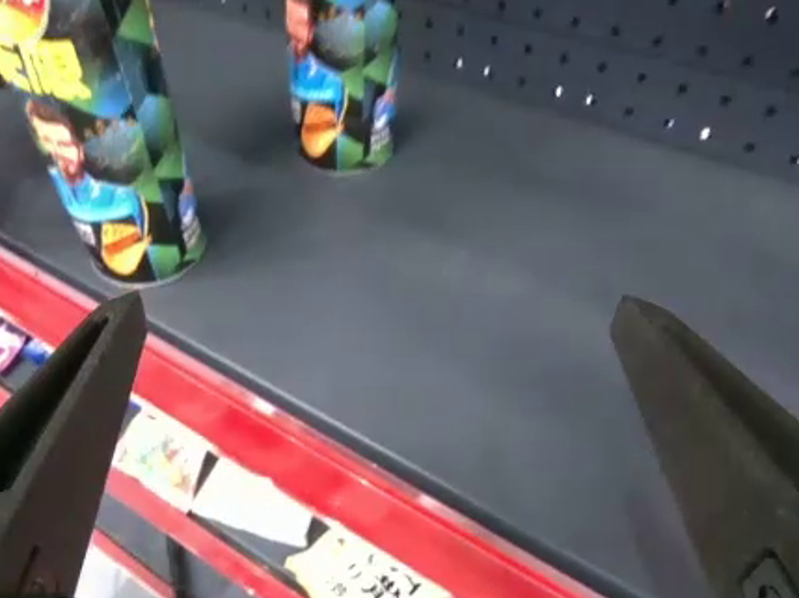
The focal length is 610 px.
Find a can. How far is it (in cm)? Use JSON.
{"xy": [73, 47], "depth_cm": 22.2}
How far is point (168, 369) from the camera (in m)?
0.32
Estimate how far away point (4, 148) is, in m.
0.42
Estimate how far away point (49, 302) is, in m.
0.35
